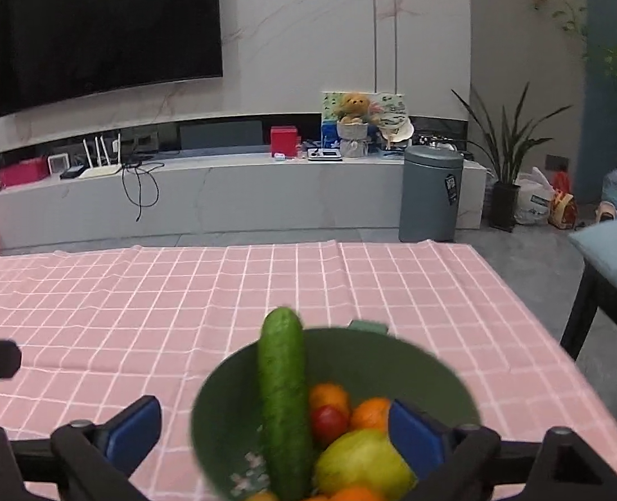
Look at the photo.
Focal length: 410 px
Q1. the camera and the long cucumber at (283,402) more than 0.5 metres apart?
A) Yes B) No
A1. B) No

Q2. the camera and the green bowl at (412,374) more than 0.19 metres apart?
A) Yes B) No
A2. A) Yes

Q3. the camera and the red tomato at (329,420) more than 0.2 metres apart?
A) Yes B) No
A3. A) Yes

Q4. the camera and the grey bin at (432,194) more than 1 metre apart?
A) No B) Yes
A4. B) Yes

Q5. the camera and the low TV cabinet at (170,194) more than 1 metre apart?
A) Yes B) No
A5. A) Yes

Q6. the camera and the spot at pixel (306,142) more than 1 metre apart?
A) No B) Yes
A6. B) Yes

